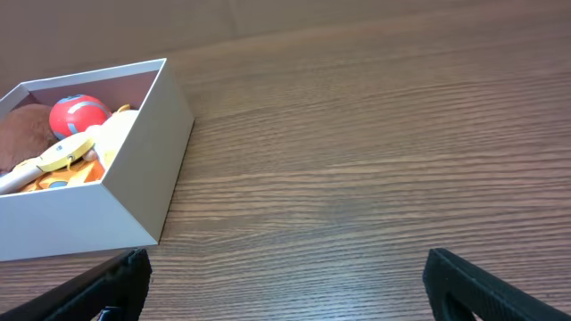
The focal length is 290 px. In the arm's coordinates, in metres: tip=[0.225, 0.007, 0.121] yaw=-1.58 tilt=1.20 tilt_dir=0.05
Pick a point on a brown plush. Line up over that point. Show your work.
Brown plush: at (27, 135)
Spot straight below the gripper: below the image
Offset right in the image ≈ -0.276 m
Offset up in the image ≈ 0.178 m
Image right, in the arm's axes = (cos(yaw), sin(yaw)) = (cos(-1.58), sin(-1.58)) = (-0.009, -1.000)
Image up, in the arm's axes = (-sin(yaw), cos(yaw)) = (1.000, -0.009)
Move = offset right * image right + offset up * image up = -0.276 * (-0.009, -1.000) + 0.178 * (1.000, -0.009) = (0.180, 0.274) m
Target = tip + move = (0.225, 0.007) + (0.180, 0.274) = (0.405, 0.281) m
Distance to move = sqrt(0.180^2 + 0.274^2) = 0.328 m
Lined up before moving (within 0.02 m)? 0.328 >= 0.02, so no
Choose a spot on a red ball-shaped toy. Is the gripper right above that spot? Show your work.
Red ball-shaped toy: at (80, 111)
Spot straight below the gripper: below the image
Offset right in the image ≈ -0.228 m
Offset up in the image ≈ 0.206 m
Image right, in the arm's axes = (cos(yaw), sin(yaw)) = (cos(-1.58), sin(-1.58)) = (-0.009, -1.000)
Image up, in the arm's axes = (-sin(yaw), cos(yaw)) = (1.000, -0.009)
Move = offset right * image right + offset up * image up = -0.228 * (-0.009, -1.000) + 0.206 * (1.000, -0.009) = (0.208, 0.226) m
Target = tip + move = (0.225, 0.007) + (0.208, 0.226) = (0.433, 0.233) m
Distance to move = sqrt(0.208^2 + 0.226^2) = 0.307 m
Lined up (within 0.02 m)? 0.307 >= 0.02, so no
